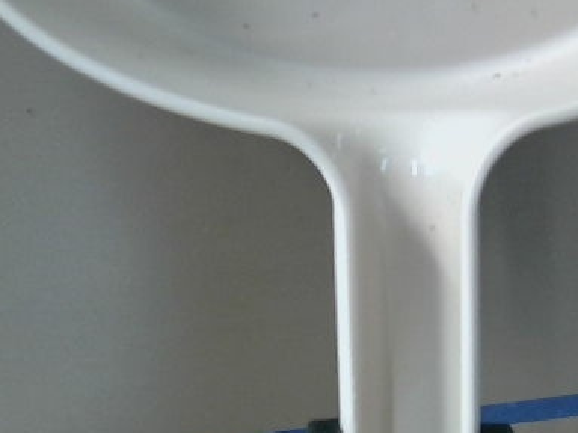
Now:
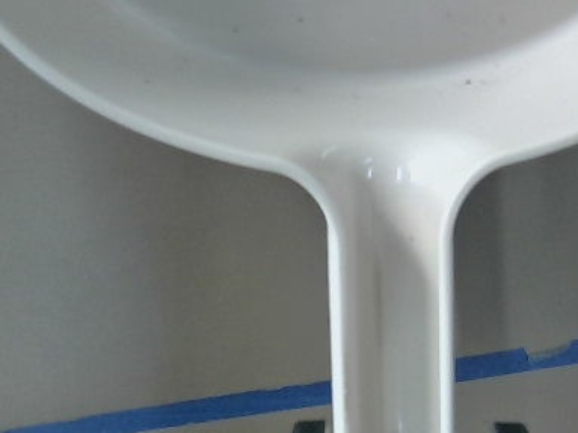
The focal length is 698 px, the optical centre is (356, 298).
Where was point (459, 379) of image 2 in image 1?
[541, 420]
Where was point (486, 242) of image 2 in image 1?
[577, 291]
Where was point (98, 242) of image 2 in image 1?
[207, 280]
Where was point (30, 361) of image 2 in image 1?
[133, 390]
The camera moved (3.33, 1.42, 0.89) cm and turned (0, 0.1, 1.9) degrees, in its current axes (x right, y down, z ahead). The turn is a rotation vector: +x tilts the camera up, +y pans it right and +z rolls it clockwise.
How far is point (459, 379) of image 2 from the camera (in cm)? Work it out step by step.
Match in image 1: (541, 420)
Lens distortion: small
Without the rotation = (541, 420) rotated by (0, -0.1, -1.9) degrees = (544, 414)
Disparity in x = 544 - 459 = 85 px
Pixels from centre = 544 - 356 = 188 px
Depth = (focal length · move right - pixels from centre · move ahead) / disparity = (698 · 3.33 - 188 · 0.89) / 85 = (2324.34 - 167.32) / 85 = 2157.02 / 85 = 25.4 cm
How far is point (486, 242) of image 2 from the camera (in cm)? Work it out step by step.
Match in image 1: (577, 291)
Lens distortion: small
Without the rotation = (577, 291) rotated by (0, -0.1, -1.9) degrees = (575, 284)
Disparity in x = 575 - 486 = 89 px
Pixels from centre = 575 - 356 = 219 px
Depth = (focal length · move right - pixels from centre · move ahead) / disparity = (698 · 3.33 - 219 · 0.89) / 89 = (2324.34 - 194.91) / 89 = 2129.43 / 89 = 23.9 cm
